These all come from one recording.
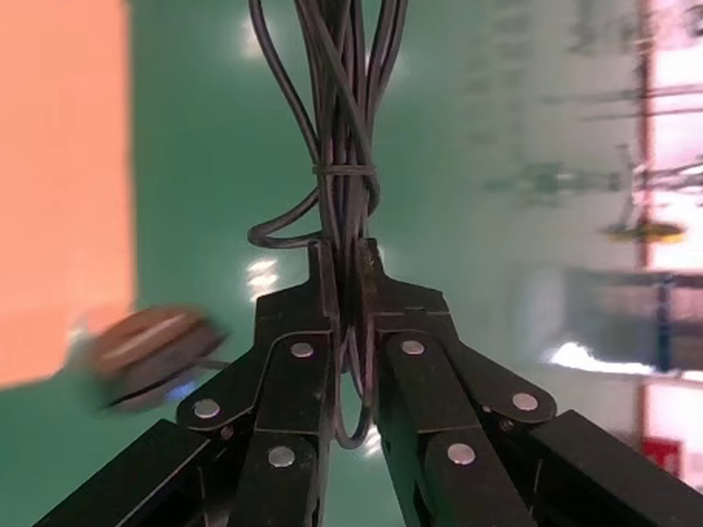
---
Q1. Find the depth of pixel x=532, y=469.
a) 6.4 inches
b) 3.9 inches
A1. b

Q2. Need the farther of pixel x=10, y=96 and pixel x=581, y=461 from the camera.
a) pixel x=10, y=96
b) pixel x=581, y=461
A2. a

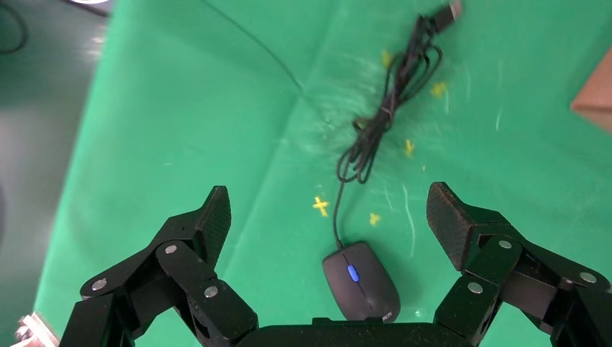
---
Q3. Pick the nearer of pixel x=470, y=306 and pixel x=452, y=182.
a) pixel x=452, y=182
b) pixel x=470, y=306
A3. b

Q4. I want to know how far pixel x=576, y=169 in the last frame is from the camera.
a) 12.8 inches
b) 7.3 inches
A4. a

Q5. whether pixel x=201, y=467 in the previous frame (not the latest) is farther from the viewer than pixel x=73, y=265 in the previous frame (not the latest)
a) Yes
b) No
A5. b

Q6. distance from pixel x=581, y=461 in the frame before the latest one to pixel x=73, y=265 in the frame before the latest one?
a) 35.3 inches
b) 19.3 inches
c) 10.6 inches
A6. b

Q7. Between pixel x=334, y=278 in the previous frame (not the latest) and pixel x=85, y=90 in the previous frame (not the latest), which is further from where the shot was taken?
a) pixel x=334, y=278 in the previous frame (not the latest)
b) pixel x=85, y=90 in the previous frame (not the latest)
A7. b

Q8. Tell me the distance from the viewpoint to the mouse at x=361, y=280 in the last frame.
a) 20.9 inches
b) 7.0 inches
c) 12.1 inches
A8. c

